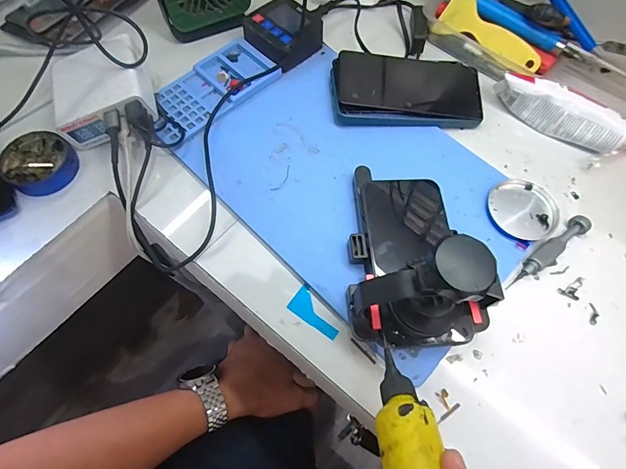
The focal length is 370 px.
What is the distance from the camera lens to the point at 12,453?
30.1 centimetres

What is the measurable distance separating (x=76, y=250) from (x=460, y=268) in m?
0.352

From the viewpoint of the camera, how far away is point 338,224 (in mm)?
344

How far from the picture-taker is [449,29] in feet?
1.434

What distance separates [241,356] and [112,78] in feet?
1.091

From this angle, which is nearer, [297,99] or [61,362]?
[297,99]

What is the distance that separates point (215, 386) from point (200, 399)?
0.020m

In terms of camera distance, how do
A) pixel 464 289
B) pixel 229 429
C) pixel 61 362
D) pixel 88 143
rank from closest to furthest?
pixel 464 289, pixel 88 143, pixel 229 429, pixel 61 362

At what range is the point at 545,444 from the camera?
284 millimetres

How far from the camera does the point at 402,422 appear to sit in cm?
20.5

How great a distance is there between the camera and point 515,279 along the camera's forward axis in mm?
329

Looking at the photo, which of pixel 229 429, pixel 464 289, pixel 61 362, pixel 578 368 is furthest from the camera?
pixel 61 362

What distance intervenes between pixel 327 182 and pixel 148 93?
197mm

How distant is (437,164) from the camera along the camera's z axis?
0.375 meters

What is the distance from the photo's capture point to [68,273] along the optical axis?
0.376 metres

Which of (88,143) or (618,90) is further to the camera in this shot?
(618,90)

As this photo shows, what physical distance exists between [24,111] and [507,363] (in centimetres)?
52.5

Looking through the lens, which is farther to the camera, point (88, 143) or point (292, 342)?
point (88, 143)

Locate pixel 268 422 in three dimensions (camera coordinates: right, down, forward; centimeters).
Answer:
(-5.2, 22.3, 44.0)

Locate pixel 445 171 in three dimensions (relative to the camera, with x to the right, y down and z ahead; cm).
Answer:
(13.3, -6.3, 37.2)

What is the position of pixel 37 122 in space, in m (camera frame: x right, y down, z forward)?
(-0.301, -0.123, 0.405)

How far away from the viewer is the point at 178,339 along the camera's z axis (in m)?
1.045

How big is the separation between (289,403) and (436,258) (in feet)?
1.026
